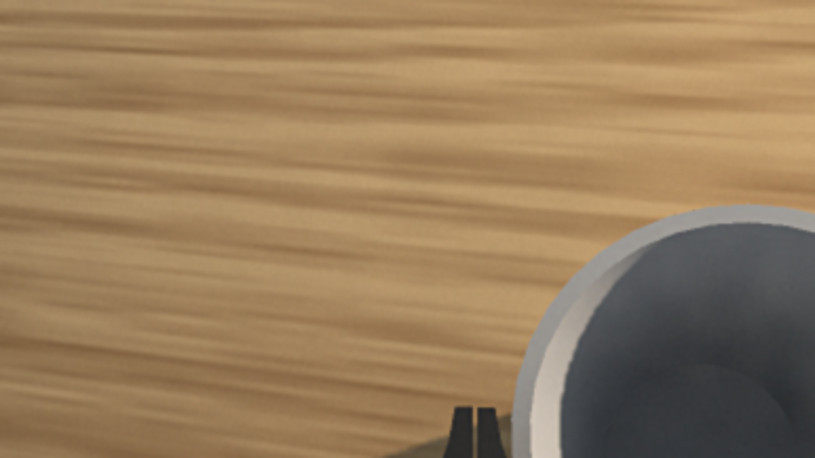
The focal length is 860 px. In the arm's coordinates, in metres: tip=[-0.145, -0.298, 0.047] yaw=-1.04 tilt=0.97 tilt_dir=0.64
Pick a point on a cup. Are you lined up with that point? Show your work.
Cup: pixel (761, 446)
Spot straight below the gripper: (529, 453)
Gap right in the picture: about 0.055 m
Gap up in the picture: about 0.001 m
Picture right, in the arm's axes = (cos(yaw), sin(yaw)) = (cos(-1.04), sin(-1.04)) = (0.506, -0.862)
Picture up, in the arm's axes = (-sin(yaw), cos(yaw)) = (0.862, 0.506)
Move = gap right * picture right + gap up * picture up = 0.055 * (0.506, -0.862) + 0.001 * (0.862, 0.506) = (0.029, -0.047) m
Target = tip + move = (-0.145, -0.298) + (0.029, -0.047) = (-0.116, -0.345) m
Distance to move = sqrt(0.029^2 + (-0.047)^2) = 0.055 m
Lined up (within 0.02 m)? 0.055 >= 0.02, so no
